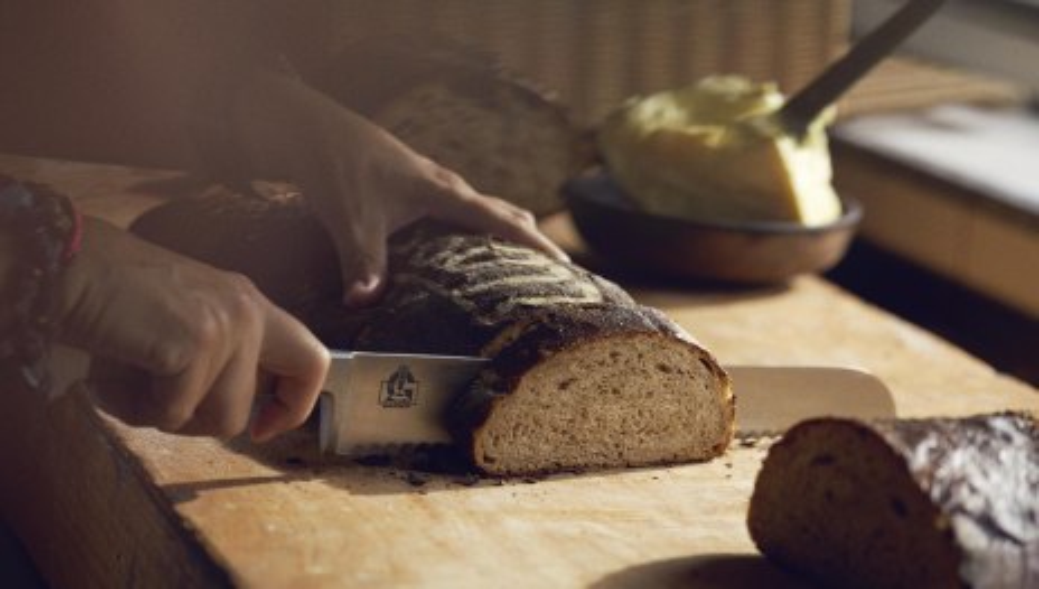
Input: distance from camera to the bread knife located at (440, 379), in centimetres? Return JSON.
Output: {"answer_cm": 118.7}
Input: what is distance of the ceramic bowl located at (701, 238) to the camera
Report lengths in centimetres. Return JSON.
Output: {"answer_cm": 144.8}
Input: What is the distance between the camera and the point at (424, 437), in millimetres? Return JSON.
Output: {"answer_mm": 1192}
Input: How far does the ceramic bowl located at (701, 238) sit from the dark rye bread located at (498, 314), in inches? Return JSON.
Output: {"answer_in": 10.3}
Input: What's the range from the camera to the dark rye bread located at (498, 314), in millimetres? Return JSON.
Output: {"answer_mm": 1211}
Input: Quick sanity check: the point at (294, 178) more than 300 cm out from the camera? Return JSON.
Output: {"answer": false}
